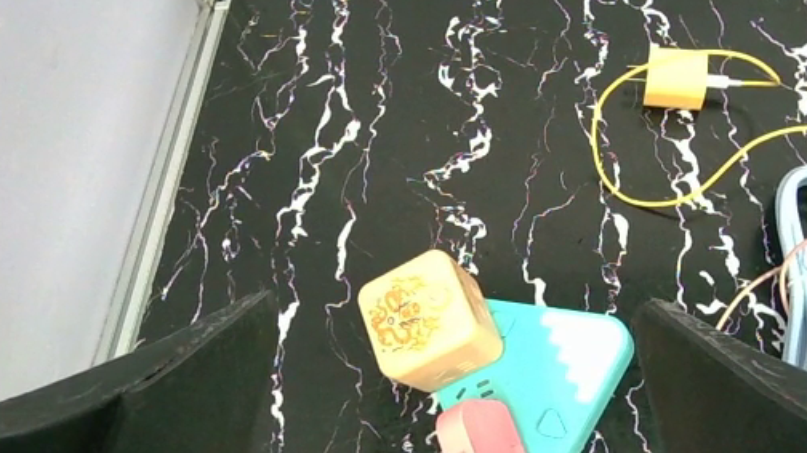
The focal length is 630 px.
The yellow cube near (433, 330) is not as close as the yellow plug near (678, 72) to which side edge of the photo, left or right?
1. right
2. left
1. right
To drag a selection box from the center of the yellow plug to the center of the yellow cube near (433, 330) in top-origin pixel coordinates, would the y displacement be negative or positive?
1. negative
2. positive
2. positive
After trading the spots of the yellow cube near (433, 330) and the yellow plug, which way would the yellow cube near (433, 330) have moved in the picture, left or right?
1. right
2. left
1. right
